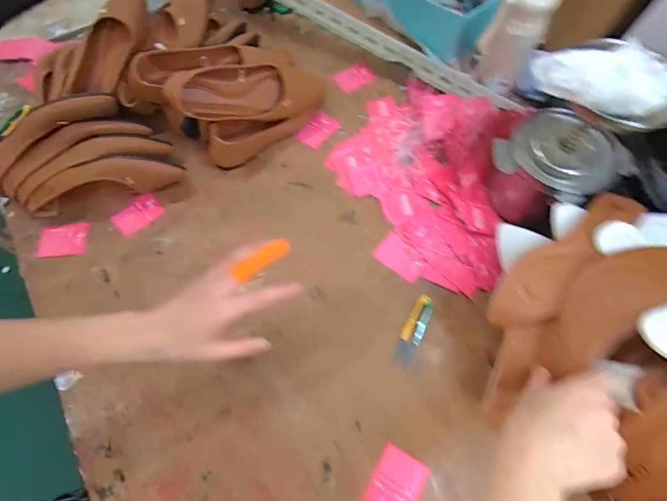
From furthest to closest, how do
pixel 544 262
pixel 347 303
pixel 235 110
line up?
pixel 235 110 → pixel 347 303 → pixel 544 262

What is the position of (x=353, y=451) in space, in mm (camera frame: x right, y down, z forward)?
(25, 245, 434)

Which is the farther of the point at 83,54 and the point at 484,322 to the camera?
the point at 83,54

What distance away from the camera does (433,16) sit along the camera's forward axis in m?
0.70

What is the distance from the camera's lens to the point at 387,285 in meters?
0.52

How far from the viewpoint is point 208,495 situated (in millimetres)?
421

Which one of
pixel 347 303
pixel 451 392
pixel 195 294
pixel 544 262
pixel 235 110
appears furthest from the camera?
pixel 235 110

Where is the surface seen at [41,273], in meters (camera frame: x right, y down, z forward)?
(-0.440, 0.034, 0.537)

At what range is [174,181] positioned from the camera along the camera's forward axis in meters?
0.59

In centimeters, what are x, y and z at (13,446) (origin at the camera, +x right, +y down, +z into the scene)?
(-103.8, 63.6, 115.7)

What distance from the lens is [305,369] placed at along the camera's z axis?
47.7 centimetres

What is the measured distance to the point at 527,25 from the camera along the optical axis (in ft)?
1.78

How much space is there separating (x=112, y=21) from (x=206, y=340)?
56.9 centimetres

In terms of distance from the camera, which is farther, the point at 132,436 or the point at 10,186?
the point at 10,186

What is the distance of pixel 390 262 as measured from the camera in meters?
0.53

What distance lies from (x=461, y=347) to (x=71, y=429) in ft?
1.68

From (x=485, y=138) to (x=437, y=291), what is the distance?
247 mm

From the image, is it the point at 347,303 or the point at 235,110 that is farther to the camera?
the point at 235,110

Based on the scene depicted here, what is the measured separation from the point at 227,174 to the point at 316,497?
49.2 centimetres

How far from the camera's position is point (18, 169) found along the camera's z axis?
1.719 feet

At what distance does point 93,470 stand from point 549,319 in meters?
0.57

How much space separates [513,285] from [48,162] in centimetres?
66.5

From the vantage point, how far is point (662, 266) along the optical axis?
0.37m
